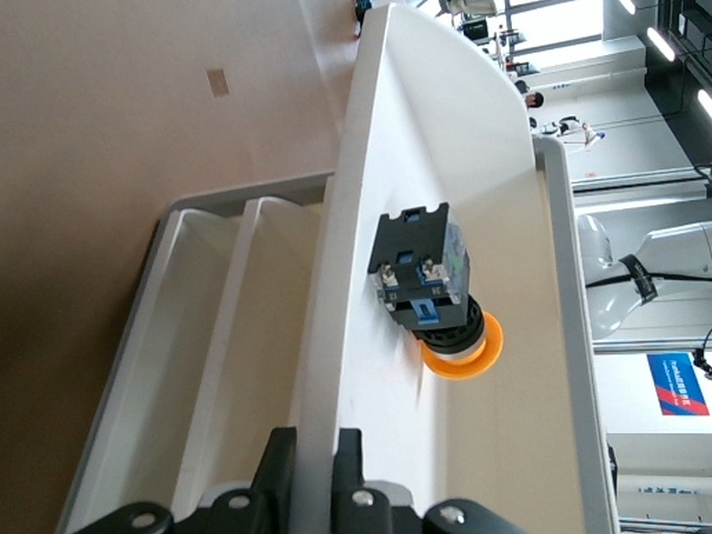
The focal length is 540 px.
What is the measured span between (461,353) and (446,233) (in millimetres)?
72

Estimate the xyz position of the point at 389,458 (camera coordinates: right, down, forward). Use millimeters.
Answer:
(15, 84, 235)

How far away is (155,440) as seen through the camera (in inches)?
12.64

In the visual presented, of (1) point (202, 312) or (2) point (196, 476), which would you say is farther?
(1) point (202, 312)

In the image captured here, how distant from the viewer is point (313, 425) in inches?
6.01

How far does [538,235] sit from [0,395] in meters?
0.30

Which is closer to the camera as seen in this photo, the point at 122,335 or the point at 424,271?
the point at 424,271

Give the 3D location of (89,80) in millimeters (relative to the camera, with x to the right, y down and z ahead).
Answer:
(-175, -122, 344)

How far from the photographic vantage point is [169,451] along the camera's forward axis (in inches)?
12.60

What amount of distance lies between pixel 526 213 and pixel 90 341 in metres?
0.28

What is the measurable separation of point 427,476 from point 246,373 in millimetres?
115

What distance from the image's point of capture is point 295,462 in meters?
0.14

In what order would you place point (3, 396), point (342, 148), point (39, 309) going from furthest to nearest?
point (39, 309), point (3, 396), point (342, 148)

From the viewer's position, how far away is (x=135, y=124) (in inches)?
15.09

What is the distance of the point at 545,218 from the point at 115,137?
28.8 cm

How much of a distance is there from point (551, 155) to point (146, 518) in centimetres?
28.6

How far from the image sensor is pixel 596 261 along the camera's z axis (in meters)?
0.90

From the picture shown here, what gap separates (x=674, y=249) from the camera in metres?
0.86

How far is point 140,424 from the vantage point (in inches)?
12.75

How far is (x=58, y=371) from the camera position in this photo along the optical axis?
30.5 centimetres

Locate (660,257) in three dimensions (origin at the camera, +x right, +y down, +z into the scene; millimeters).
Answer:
(493, -16, 867)

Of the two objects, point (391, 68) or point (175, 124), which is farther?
point (175, 124)

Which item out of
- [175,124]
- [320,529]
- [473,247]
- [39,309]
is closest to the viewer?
[320,529]
